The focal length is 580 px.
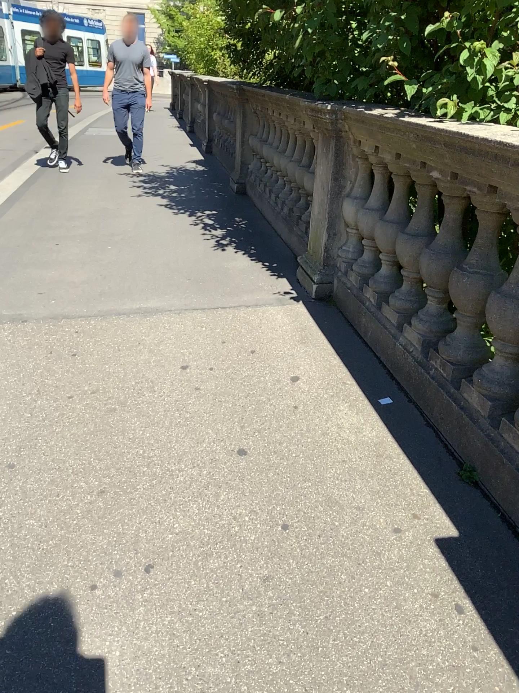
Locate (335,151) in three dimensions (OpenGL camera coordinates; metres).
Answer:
(0.42, 1.09, -3.25)

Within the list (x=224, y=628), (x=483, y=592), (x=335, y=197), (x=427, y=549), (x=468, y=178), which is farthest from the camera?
(x=335, y=197)

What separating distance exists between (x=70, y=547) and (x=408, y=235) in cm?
181

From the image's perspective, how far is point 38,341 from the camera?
2.85 metres

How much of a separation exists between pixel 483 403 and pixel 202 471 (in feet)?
3.20

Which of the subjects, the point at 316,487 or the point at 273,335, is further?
the point at 273,335

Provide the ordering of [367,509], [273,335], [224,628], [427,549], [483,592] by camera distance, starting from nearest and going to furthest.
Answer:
[224,628] < [483,592] < [427,549] < [367,509] < [273,335]

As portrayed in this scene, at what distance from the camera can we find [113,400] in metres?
2.36

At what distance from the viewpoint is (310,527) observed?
1732 millimetres

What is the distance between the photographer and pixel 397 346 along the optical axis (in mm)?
2508

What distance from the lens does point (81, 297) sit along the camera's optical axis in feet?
11.2

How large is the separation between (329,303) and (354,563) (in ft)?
6.25

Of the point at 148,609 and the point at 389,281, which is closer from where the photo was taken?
the point at 148,609

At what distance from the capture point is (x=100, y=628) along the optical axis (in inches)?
55.4

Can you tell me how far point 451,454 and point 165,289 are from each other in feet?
6.78

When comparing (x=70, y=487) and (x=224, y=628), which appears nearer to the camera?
(x=224, y=628)

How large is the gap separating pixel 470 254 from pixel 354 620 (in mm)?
1303

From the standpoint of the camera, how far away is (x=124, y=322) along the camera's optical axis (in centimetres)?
309

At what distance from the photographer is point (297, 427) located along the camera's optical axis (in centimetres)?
222

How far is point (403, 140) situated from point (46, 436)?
1787 millimetres

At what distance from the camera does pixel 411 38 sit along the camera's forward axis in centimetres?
273

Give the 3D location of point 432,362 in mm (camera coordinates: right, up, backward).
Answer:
(678, -72, -2271)

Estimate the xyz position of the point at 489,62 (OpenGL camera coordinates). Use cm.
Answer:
(82, 101, -207)
